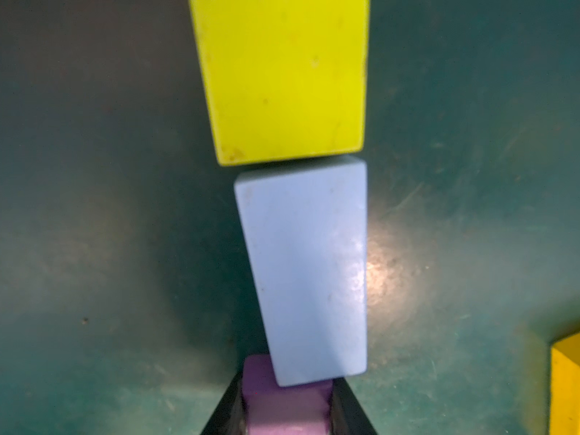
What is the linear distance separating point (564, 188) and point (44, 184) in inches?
5.61

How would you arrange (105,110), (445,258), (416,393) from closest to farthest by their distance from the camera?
1. (105,110)
2. (445,258)
3. (416,393)

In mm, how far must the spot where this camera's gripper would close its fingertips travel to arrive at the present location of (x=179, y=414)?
48

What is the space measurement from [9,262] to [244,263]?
6.5cm

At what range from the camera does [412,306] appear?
0.08m

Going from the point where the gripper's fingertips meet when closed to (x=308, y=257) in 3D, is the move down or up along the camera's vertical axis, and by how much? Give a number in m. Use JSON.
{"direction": "up", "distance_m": 0.045}

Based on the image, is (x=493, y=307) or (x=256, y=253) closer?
(x=256, y=253)

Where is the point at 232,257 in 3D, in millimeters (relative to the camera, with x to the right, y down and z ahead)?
(-17, 11, 71)

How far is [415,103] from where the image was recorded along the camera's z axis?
61 millimetres

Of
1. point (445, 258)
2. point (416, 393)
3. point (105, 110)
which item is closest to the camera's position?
point (105, 110)

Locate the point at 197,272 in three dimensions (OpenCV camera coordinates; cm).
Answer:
(-2.8, 1.5, 7.2)

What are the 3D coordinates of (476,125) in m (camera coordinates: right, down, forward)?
(0.048, -0.022, 0.064)

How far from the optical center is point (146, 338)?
0.260 feet

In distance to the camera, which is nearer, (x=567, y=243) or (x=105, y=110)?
(x=105, y=110)

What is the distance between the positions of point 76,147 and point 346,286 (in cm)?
7.4

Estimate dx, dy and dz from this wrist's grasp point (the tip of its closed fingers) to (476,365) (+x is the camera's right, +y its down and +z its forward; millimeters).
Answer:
(76, 1, 4)

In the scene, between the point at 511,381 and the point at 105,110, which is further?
the point at 511,381

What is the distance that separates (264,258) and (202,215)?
21 millimetres

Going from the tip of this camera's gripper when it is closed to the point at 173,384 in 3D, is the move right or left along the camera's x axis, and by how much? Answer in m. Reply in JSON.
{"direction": "left", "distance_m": 0.043}

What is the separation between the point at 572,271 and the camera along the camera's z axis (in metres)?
0.08

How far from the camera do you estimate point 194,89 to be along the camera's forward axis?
56 millimetres

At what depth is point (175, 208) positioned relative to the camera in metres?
0.06

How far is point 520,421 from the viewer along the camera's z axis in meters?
0.12

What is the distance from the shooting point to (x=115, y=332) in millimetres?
78

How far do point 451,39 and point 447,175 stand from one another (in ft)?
0.10

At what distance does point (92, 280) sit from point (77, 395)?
2.05 inches

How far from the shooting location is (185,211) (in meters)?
0.07
